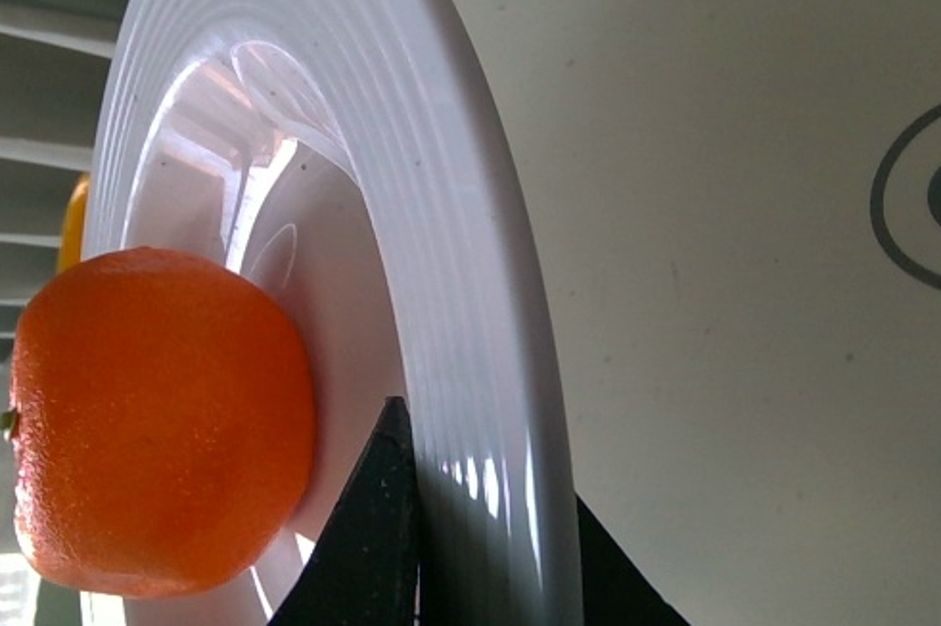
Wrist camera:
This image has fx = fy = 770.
The camera sees the orange at (163, 412) at a depth of 13.6 cm.
The orange at (163, 412) measures 5.7 cm across.
